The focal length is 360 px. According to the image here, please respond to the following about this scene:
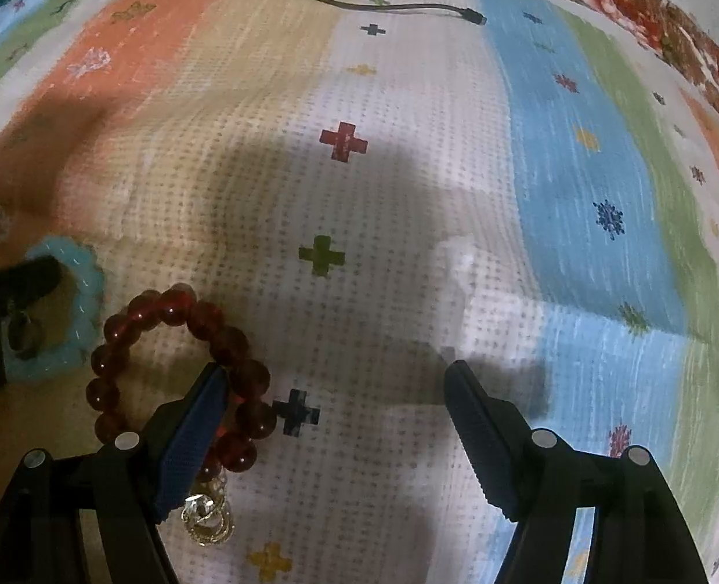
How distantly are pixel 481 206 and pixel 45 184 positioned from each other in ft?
0.684

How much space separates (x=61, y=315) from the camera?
4.25 inches

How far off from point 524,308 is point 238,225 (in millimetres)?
110

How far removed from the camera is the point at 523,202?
14.9 centimetres

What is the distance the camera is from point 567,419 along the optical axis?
11.5 centimetres

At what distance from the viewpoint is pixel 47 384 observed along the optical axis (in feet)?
0.325

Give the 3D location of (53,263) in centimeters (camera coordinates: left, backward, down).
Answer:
(12.9, -10.9, -1.1)

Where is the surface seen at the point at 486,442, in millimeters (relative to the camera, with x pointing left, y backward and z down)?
(-33, -82, 39)

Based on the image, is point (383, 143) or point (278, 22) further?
point (278, 22)

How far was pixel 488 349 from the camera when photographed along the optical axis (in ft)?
0.386

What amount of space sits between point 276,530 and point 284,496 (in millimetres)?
13

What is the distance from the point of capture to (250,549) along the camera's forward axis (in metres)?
0.093

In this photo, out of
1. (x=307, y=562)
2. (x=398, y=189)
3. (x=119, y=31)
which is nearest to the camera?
(x=307, y=562)

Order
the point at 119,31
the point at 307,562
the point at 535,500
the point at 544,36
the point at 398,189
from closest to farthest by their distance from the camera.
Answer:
the point at 535,500
the point at 307,562
the point at 398,189
the point at 119,31
the point at 544,36

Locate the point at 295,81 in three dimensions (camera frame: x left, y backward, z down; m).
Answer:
(0.031, -0.156, -0.106)

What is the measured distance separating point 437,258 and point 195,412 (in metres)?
0.093

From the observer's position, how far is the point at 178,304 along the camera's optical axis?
0.368ft

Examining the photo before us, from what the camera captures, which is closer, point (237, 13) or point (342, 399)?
point (342, 399)

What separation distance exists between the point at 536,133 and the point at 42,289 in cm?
25.5

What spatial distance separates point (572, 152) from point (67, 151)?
274 mm

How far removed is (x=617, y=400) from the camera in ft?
0.395

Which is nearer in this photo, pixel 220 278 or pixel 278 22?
pixel 220 278

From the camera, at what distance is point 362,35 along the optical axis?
17.8 centimetres
